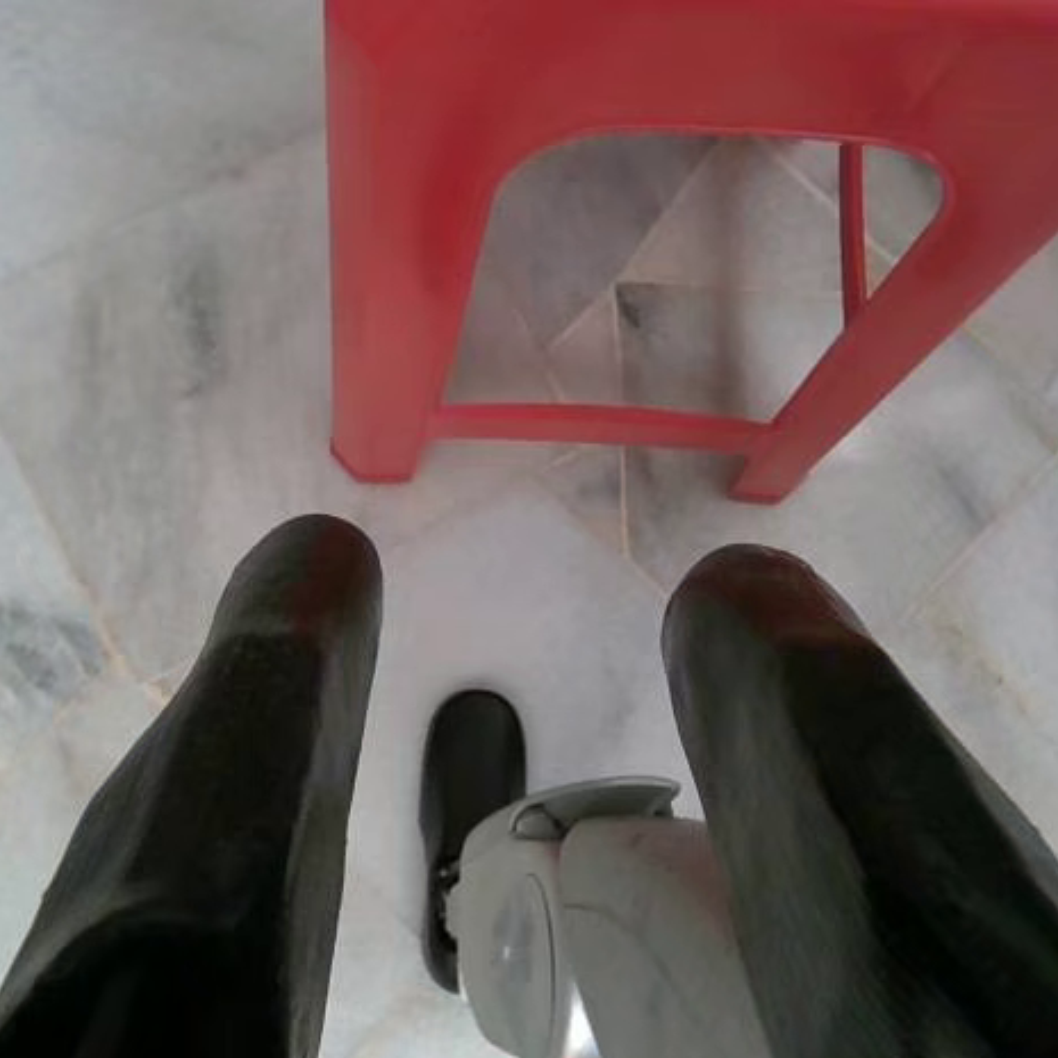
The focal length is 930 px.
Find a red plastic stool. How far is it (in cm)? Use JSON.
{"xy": [1027, 96], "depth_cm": 26.5}
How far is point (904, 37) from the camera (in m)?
0.249
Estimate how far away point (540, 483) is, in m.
0.673
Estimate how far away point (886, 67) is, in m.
0.255
